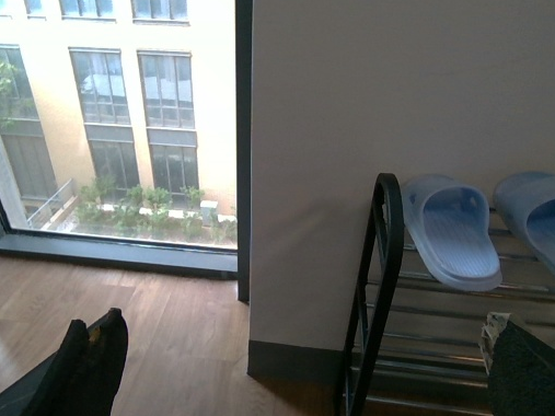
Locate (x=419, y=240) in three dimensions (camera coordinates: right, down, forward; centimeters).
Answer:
(15.7, 3.6, 48.9)

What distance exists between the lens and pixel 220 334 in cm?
99.2

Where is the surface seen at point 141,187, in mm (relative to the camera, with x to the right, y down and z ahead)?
(-348, -51, 1110)

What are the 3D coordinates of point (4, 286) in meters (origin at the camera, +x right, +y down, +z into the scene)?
(-0.717, 0.205, 1.104)

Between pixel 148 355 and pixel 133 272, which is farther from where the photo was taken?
pixel 133 272

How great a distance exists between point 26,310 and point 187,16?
783 mm

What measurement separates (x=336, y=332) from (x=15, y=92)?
89.6 cm

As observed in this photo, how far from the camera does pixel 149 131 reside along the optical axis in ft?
3.327

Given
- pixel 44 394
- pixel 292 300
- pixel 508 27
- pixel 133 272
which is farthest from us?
pixel 133 272

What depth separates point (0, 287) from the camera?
110.3cm

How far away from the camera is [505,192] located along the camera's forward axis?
0.562 metres

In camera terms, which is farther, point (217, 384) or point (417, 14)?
point (217, 384)

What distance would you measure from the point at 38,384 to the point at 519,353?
88 mm

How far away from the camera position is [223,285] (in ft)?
3.731

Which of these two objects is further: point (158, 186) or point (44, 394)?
point (158, 186)

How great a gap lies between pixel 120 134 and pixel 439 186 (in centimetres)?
76.6

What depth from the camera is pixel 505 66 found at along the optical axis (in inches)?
19.57

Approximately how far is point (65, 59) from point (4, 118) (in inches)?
10.14

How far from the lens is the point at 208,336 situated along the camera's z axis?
98.5 centimetres

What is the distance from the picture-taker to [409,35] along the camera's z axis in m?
0.489

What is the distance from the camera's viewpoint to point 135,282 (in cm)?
112.8

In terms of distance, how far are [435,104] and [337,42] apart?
0.136m

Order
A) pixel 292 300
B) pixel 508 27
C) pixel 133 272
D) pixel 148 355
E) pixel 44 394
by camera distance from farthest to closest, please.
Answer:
pixel 133 272, pixel 148 355, pixel 292 300, pixel 508 27, pixel 44 394
